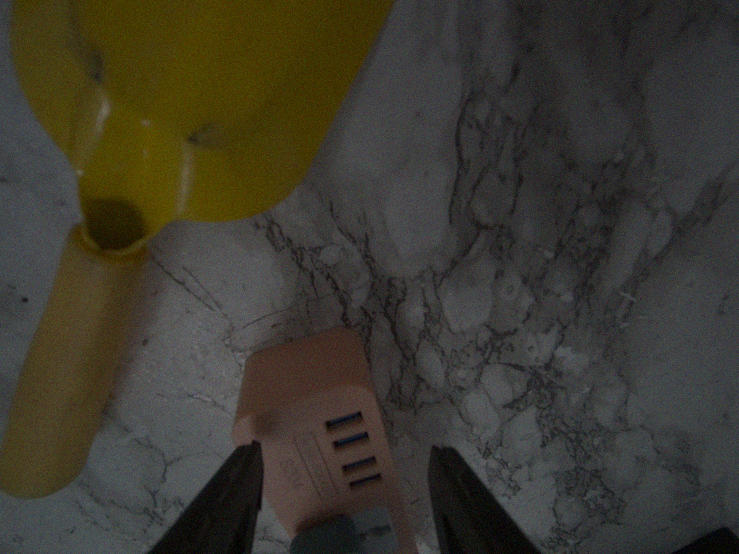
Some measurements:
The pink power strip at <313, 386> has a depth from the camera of 100 mm.
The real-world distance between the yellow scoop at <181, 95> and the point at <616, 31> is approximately 126 mm.
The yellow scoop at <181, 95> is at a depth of 62 mm.
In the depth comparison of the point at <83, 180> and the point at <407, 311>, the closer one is the point at <83, 180>.
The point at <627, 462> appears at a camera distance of 204 mm.
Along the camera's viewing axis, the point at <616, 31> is 105 mm out.
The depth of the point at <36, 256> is 92 mm.
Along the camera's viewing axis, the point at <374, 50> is 92 mm out.
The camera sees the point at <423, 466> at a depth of 169 mm.
